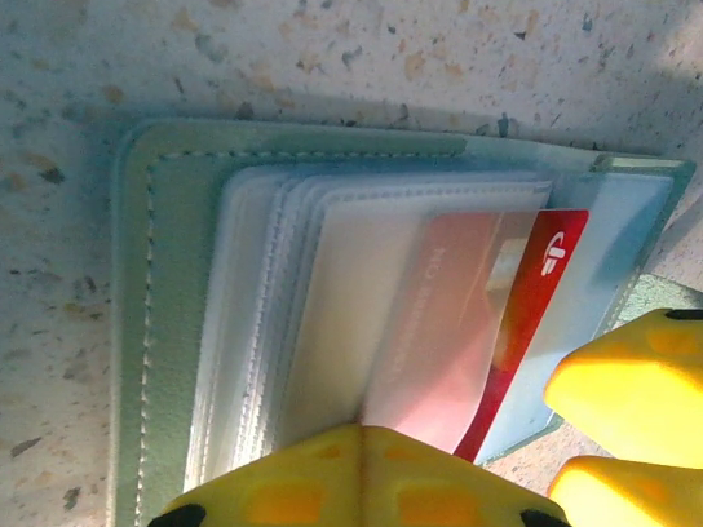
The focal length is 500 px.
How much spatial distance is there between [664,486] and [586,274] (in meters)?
0.062

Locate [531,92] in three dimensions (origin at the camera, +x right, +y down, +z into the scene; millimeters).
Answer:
(35, -33, 97)

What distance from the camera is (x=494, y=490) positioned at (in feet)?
0.222

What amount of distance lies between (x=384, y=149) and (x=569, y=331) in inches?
3.93

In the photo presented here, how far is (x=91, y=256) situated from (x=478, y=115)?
0.220ft

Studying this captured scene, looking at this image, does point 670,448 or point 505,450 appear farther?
point 505,450

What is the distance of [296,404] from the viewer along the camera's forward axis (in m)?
0.078

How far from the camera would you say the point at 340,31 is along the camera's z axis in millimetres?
66

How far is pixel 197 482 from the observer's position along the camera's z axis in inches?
3.25

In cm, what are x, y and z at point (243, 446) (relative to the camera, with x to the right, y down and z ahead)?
(-1.7, 2.9, 7.8)

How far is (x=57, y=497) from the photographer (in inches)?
2.92

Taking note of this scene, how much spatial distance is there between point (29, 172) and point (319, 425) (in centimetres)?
5.7

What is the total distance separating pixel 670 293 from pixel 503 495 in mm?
139

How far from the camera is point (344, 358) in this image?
0.263 ft

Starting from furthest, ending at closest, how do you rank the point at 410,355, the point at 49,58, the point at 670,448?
1. the point at 670,448
2. the point at 410,355
3. the point at 49,58

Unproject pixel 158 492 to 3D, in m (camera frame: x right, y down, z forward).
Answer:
(-0.031, 0.037, 0.080)

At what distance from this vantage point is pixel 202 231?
2.49 inches

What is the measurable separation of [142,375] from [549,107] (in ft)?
0.297

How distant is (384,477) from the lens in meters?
0.071

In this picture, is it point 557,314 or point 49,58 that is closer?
point 49,58

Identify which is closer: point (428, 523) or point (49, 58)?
point (49, 58)

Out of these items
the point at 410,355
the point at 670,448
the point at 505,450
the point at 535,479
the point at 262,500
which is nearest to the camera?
the point at 262,500

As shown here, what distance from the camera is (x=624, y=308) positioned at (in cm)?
17.2
